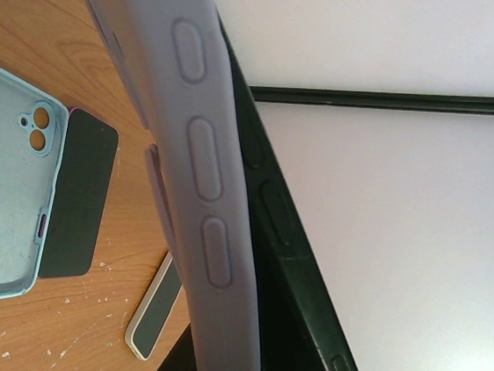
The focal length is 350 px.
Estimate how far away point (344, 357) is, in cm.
6.5
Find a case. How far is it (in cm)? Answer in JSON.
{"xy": [0, 184], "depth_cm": 23.5}
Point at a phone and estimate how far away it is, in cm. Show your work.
Location: (91, 141)
Opposite edges: (65, 276), (95, 118)
Size in pixels = √((95 - 65)² + (276 - 118)²) = 161 px
Real size ≈ 14.4 cm
Depth = focal length × real size / size in pixels = 350 × 14.4 / 161 = 31.3 cm
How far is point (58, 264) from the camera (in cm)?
29.4
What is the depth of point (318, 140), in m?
0.843
